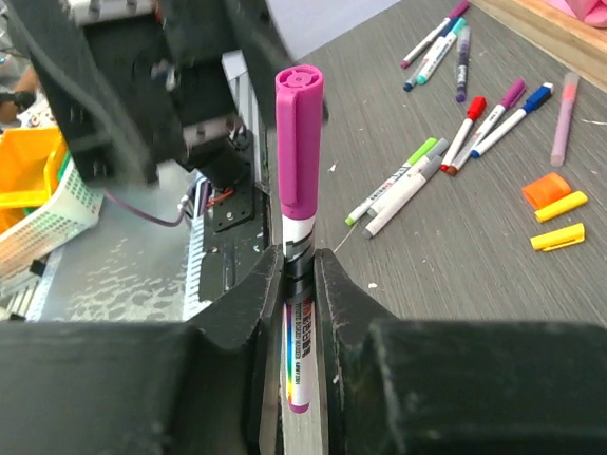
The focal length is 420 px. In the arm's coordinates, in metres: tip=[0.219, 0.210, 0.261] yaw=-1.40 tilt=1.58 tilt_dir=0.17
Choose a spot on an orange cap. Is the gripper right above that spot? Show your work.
Orange cap: at (545, 191)
Spot straight below the gripper: (447, 418)
Error right in the picture: about 0.129 m
Error up in the picture: about 0.170 m
Picture right, in the arm's axes = (cos(yaw), sin(yaw)) = (cos(-1.40), sin(-1.40)) = (0.170, -0.985)
Picture up, in the arm's axes = (-sin(yaw), cos(yaw)) = (0.985, 0.170)
Move = error right * picture right + error up * picture up = 0.129 * (0.170, -0.985) + 0.170 * (0.985, 0.170) = (0.189, -0.098) m
Target = tip + move = (0.219, 0.210) + (0.189, -0.098) = (0.408, 0.112) m
Length of the move = sqrt(0.189^2 + (-0.098)^2) = 0.213 m
Lined up (within 0.02 m)? 0.213 >= 0.02, so no
